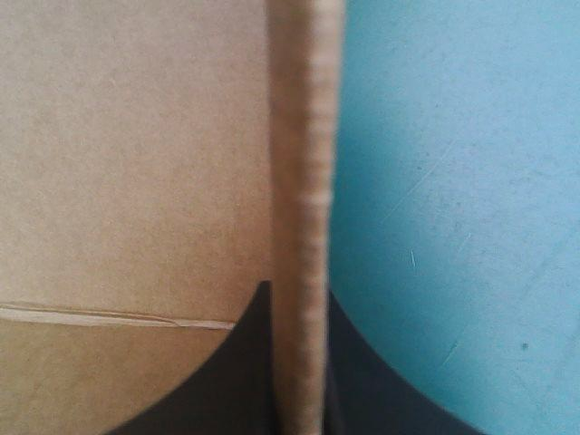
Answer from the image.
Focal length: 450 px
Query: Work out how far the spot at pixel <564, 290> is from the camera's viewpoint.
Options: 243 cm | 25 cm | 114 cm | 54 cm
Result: 25 cm
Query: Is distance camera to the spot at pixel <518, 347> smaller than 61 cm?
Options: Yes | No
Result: Yes
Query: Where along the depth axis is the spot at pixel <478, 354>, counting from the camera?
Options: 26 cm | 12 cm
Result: 26 cm
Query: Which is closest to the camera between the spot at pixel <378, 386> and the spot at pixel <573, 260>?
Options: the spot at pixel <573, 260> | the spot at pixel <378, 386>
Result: the spot at pixel <378, 386>
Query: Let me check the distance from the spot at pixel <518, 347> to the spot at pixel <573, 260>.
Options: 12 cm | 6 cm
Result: 6 cm
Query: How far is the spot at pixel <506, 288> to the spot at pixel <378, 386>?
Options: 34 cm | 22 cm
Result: 22 cm
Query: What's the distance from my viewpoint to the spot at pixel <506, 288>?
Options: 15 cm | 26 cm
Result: 26 cm
